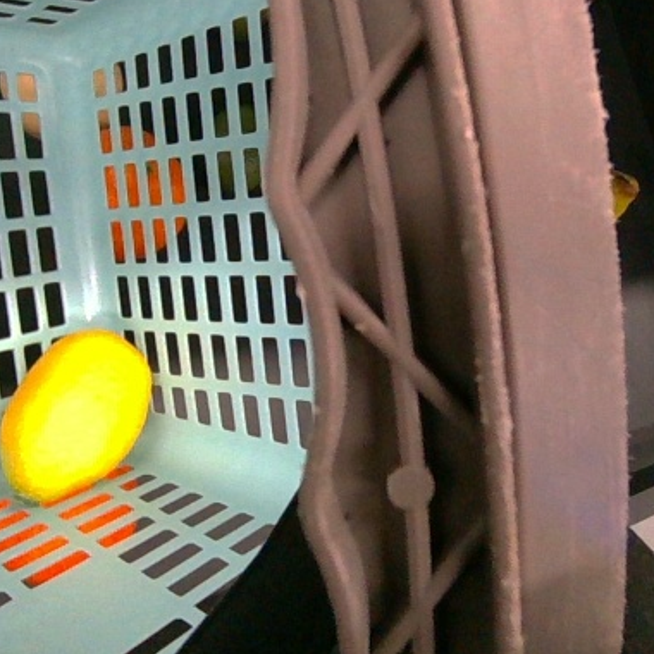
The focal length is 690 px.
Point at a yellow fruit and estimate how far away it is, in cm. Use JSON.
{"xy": [78, 415], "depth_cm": 29.3}
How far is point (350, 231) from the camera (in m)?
0.074
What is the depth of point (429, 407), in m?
0.072
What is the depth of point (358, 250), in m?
0.074
